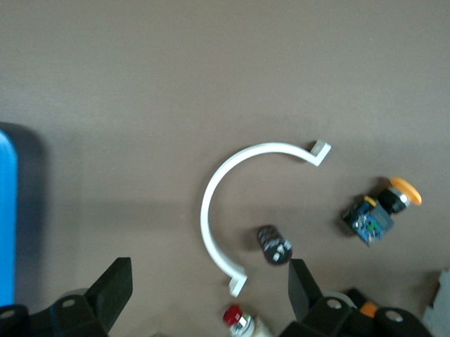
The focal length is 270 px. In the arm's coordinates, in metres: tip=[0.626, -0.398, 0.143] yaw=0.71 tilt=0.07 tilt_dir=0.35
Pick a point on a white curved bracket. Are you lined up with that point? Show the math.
White curved bracket: at (314, 157)
Going straight down, the gripper lands at: (209, 210)
Offset right in the picture ~ 0.112 m
Offset up in the picture ~ 0.062 m
Picture right, in the arm's axes = (cos(yaw), sin(yaw)) = (cos(0.71), sin(0.71)) = (0.758, 0.652)
Picture up, in the arm's axes = (-sin(yaw), cos(yaw)) = (-0.652, 0.758)
Move = offset right * picture right + offset up * picture up = 0.112 * (0.758, 0.652) + 0.062 * (-0.652, 0.758) = (0.044, 0.120) m
Target = tip + move = (0.626, -0.398) + (0.044, 0.120) = (0.670, -0.278) m
Length of the move = sqrt(0.044**2 + 0.120**2) = 0.128 m
Lined up (within 0.02 m)? 0.128 >= 0.02, so no
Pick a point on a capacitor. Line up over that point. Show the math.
Capacitor: at (277, 248)
Going straight down, the gripper lands at: (209, 210)
Offset right in the picture ~ 0.069 m
Offset up in the picture ~ -0.030 m
Picture right, in the arm's axes = (cos(yaw), sin(yaw)) = (cos(0.71), sin(0.71)) = (0.758, 0.652)
Picture up, in the arm's axes = (-sin(yaw), cos(yaw)) = (-0.652, 0.758)
Move = offset right * picture right + offset up * picture up = 0.069 * (0.758, 0.652) + (-0.030) * (-0.652, 0.758) = (0.072, 0.022) m
Target = tip + move = (0.626, -0.398) + (0.072, 0.022) = (0.698, -0.376) m
Length of the move = sqrt(0.072**2 + 0.022**2) = 0.075 m
Lined up already (within 0.02 m)? 0.075 >= 0.02, so no
